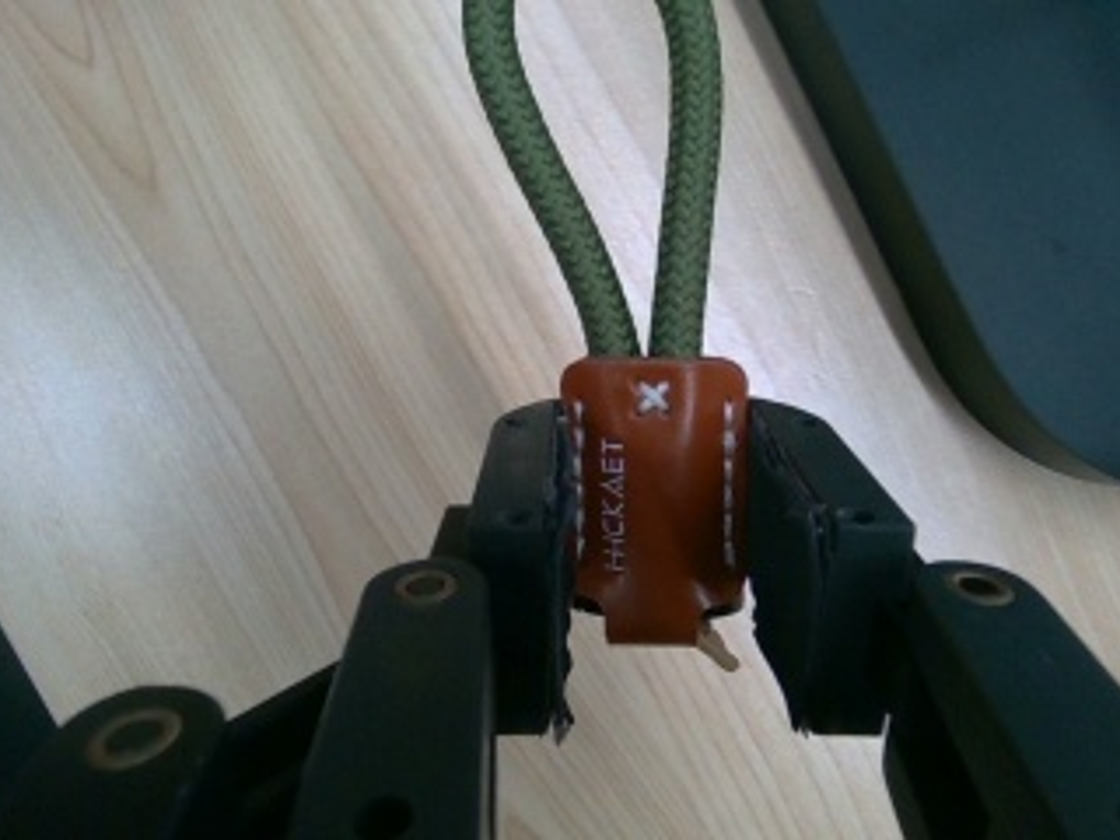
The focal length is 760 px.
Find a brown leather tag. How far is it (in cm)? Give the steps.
Position in the image: (656, 411)
Edges: (652, 358), (652, 642)
Size in pixels = 642 - 358 = 284 px
Physical size: about 3.5 cm
Distance from the camera = focal length * physical size / size in pixels = 760 * 3.5 / 284 = 9.4 cm
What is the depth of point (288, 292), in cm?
22.1
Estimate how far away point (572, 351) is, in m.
0.225
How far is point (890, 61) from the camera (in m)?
0.228
